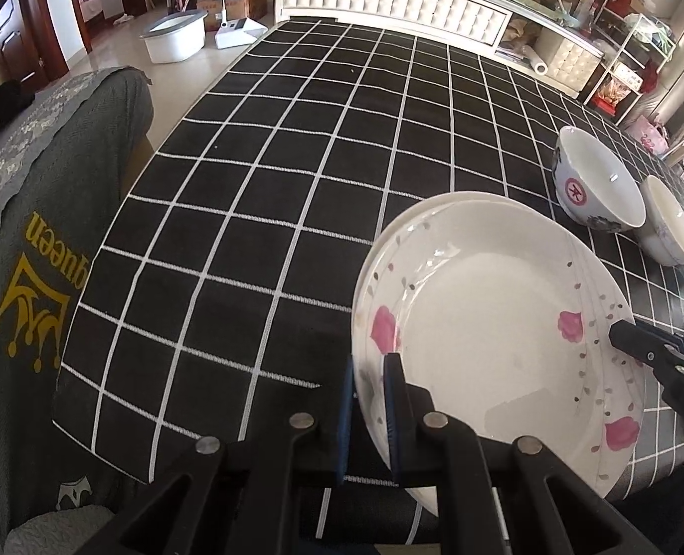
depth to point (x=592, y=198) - 170 millimetres
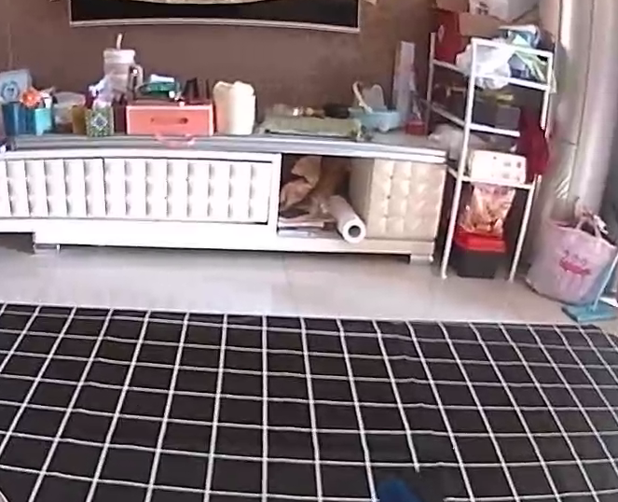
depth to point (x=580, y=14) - 1784 millimetres
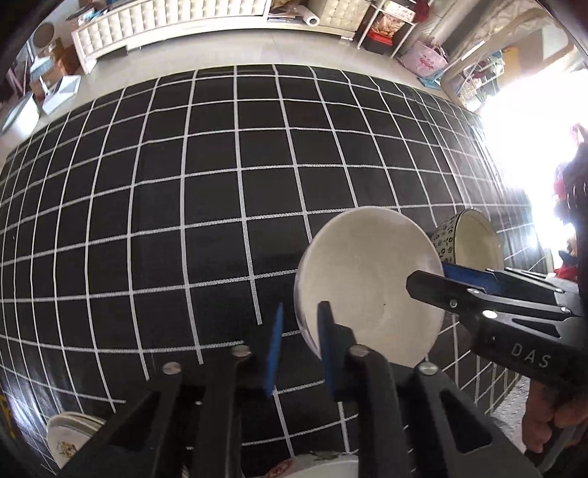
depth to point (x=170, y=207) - 174 millimetres
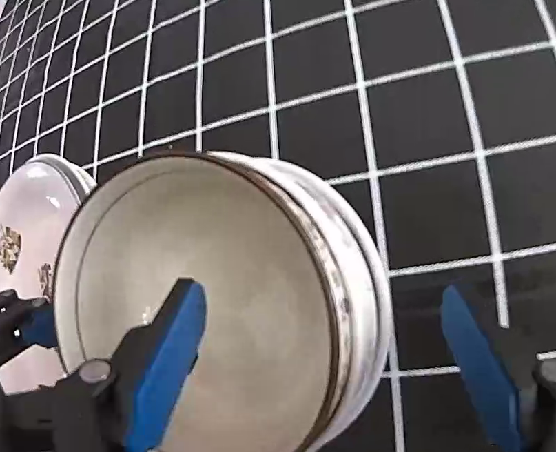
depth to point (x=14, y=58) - 417 millimetres
